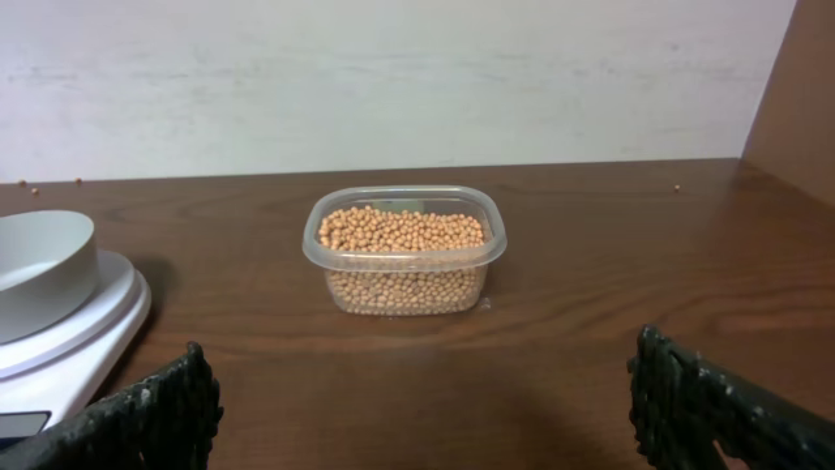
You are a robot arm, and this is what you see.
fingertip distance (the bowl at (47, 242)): 38.6 cm
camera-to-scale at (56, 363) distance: 28.3 cm
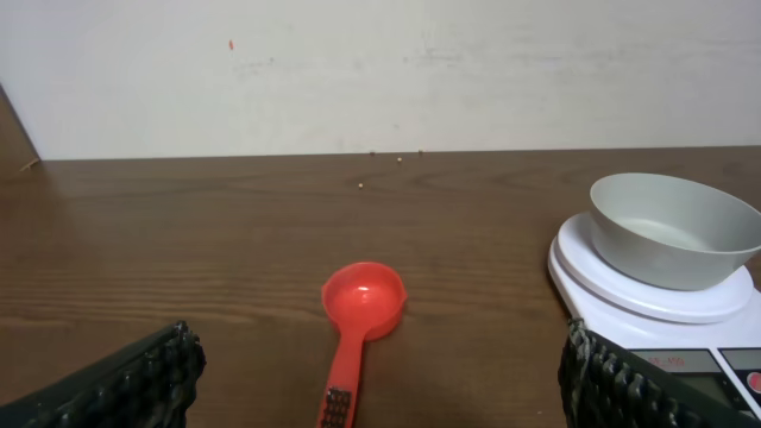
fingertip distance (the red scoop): 23.2 cm
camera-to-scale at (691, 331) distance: 27.3 cm
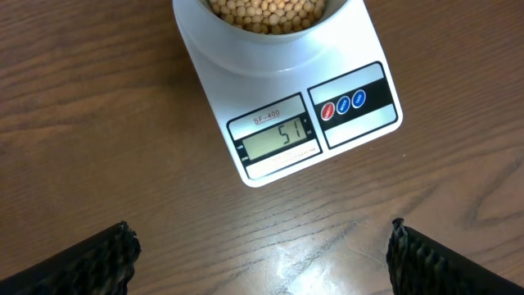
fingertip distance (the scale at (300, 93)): 15.3 cm
